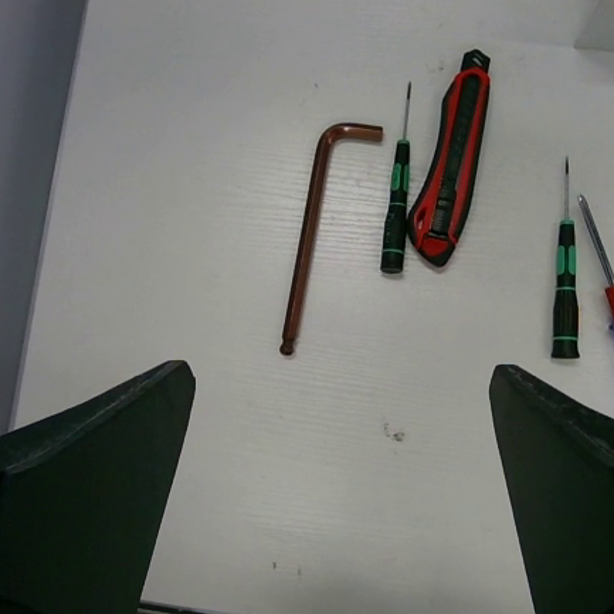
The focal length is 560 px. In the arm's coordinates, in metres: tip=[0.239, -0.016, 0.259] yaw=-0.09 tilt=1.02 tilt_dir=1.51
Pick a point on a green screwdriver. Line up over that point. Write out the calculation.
Green screwdriver: at (566, 315)
Going straight down, the gripper lands at: (368, 381)
Gap right in the picture ≈ 0.134 m
Gap up in the picture ≈ 0.045 m
Picture right, in the arm's axes = (cos(yaw), sin(yaw)) = (cos(-0.09), sin(-0.09)) = (0.996, -0.090)
Picture up, in the arm's axes = (-sin(yaw), cos(yaw)) = (0.090, 0.996)
Move = gap right × picture right + gap up × picture up = 0.134 × (0.996, -0.090) + 0.045 × (0.090, 0.996) = (0.138, 0.033) m
New position = tip + move = (0.239, -0.016) + (0.138, 0.033) = (0.377, 0.017) m
Distance to move = √(0.138² + 0.033²) = 0.142 m
Lined up before the move (within 0.02 m)? 0.142 ≥ 0.02, so no
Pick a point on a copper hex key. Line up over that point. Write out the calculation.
Copper hex key: at (345, 131)
Going straight down, the gripper lands at: (368, 381)
Gap right in the picture ≈ -0.019 m
Gap up in the picture ≈ 0.183 m
Picture right, in the arm's axes = (cos(yaw), sin(yaw)) = (cos(-0.09), sin(-0.09)) = (0.996, -0.090)
Picture up, in the arm's axes = (-sin(yaw), cos(yaw)) = (0.090, 0.996)
Move = gap right × picture right + gap up × picture up = -0.019 × (0.996, -0.090) + 0.183 × (0.090, 0.996) = (-0.002, 0.184) m
New position = tip + move = (0.239, -0.016) + (-0.002, 0.184) = (0.237, 0.168) m
Distance to move = √((-0.002)² + 0.184²) = 0.184 m
Lined up before the move (within 0.02 m)? 0.184 ≥ 0.02, so no
